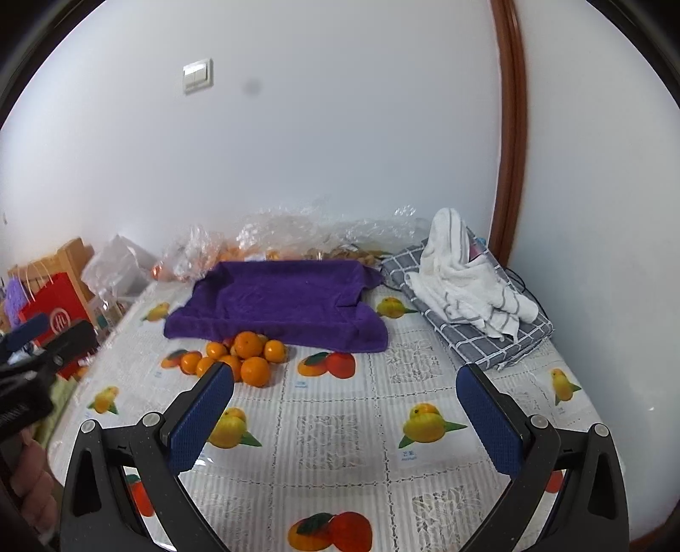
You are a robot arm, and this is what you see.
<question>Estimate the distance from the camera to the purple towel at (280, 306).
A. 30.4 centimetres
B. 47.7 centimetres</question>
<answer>B</answer>
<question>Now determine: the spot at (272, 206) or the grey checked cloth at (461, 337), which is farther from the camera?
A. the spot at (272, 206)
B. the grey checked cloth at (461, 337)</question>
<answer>A</answer>
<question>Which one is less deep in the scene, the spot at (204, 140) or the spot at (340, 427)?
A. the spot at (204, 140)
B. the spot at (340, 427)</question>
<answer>B</answer>
